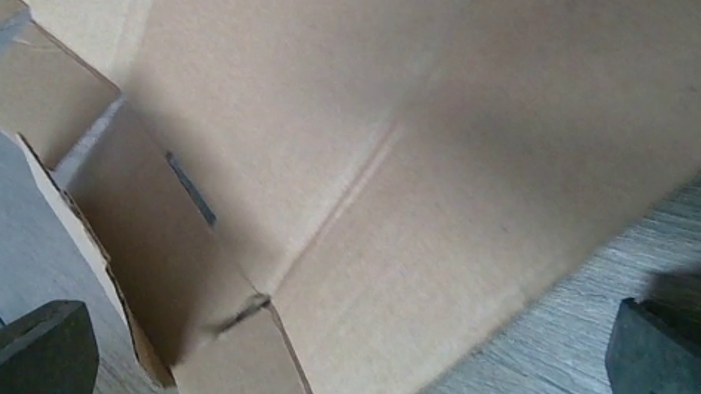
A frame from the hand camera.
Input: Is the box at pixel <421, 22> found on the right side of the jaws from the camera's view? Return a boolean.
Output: True
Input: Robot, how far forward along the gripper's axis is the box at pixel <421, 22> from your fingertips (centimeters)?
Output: 4.0
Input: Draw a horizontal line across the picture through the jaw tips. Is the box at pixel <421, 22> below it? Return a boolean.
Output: False
